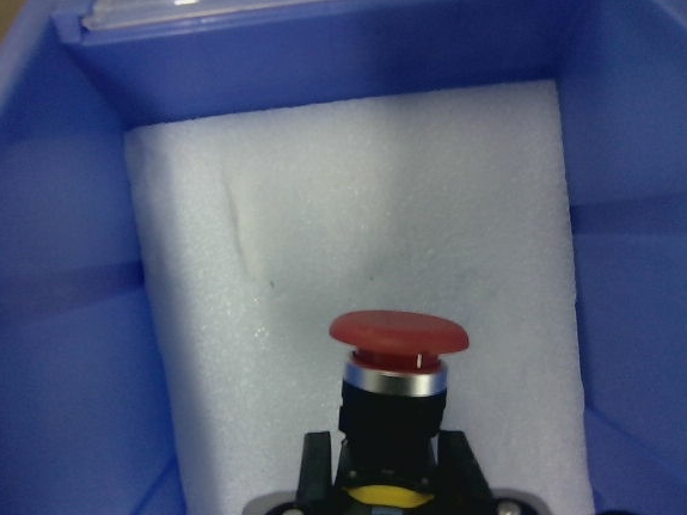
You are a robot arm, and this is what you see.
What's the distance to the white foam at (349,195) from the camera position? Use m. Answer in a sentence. The depth is 0.228 meters.
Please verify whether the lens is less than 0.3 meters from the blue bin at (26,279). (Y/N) Y
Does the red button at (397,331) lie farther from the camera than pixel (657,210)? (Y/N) N
